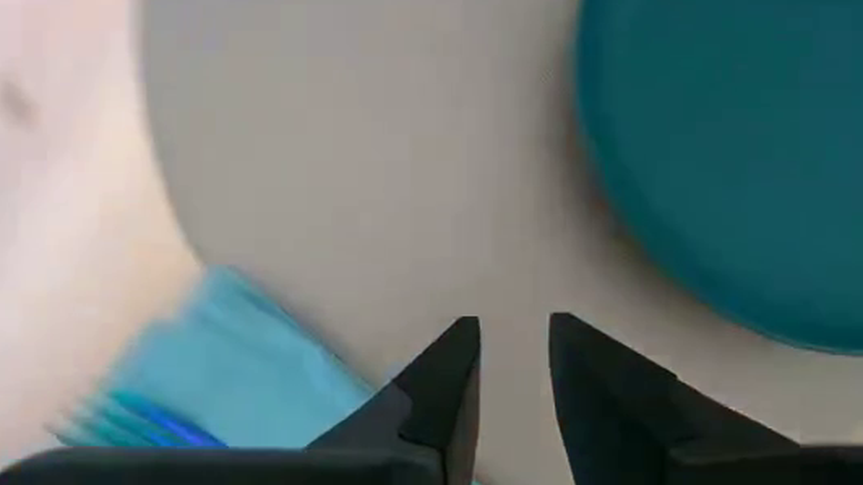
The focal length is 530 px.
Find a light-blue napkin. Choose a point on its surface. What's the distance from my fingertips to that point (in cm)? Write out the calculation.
Where the fingertips would meet: pixel (515, 342), depth: about 11.0 cm
Light-blue napkin: pixel (226, 364), depth: about 19.2 cm
Ahead = object depth - fingertip depth = 19.2 - 11.0 = 8.2 cm
Right of the fingertips: about -9.9 cm
Down from the fingertips: about 2.3 cm
Distance = sqrt(ahead^2 + right^2 + down^2) = sqrt(8.2^2 + (-9.9)^2 + 2.3^2) = 13.1 cm
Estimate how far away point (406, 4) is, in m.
0.217
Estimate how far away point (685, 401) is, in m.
0.068
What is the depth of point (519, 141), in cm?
21.1
